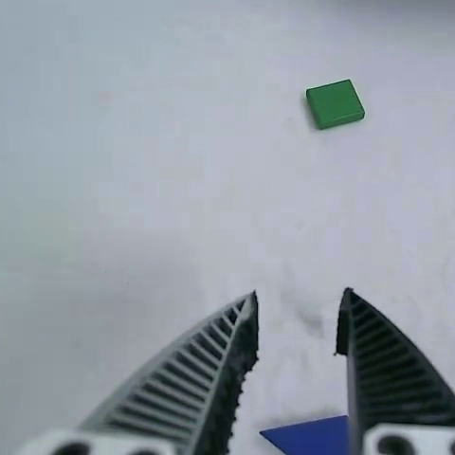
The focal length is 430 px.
Question: Which image direction, left or right, takes a centred tool toward the green square? Return JSON.
Answer: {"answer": "right"}

Question: Would nudging the camera rightward bring the green square closer to the middle of the view? Return JSON.
Answer: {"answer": "yes"}

Question: If the gripper ignored the item closer to the image's top edge, which of the green square or the blue triangle would it pick? Return JSON.
Answer: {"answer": "the blue triangle"}

